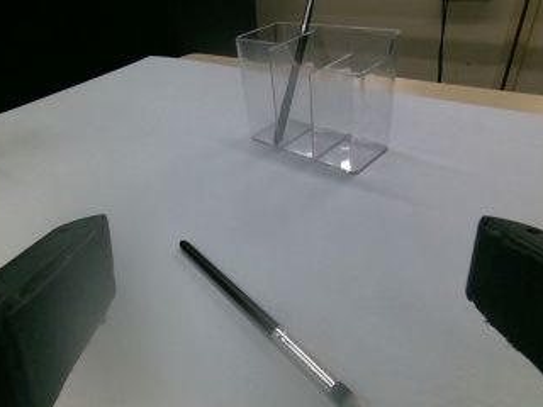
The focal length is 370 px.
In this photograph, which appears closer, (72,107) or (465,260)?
(465,260)

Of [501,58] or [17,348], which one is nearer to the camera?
[17,348]

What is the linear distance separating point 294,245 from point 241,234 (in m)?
0.040

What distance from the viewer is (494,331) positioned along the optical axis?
0.187 m

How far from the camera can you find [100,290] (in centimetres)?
7.9

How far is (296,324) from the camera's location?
202 millimetres

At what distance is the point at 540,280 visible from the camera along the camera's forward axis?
7.2 centimetres

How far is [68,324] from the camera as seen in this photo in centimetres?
6.7

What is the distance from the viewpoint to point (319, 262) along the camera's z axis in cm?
23.6

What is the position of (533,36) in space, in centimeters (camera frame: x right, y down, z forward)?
(81.9, -52.3, 118.1)

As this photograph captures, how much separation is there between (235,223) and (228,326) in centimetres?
8.9

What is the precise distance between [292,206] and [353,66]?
0.133m

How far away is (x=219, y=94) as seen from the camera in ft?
1.619

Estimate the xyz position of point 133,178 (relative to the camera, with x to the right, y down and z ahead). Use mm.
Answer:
(-131, -23, 343)

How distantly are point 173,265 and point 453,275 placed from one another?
17.4cm

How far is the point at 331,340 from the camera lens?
0.192 metres

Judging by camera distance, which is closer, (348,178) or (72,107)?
(348,178)
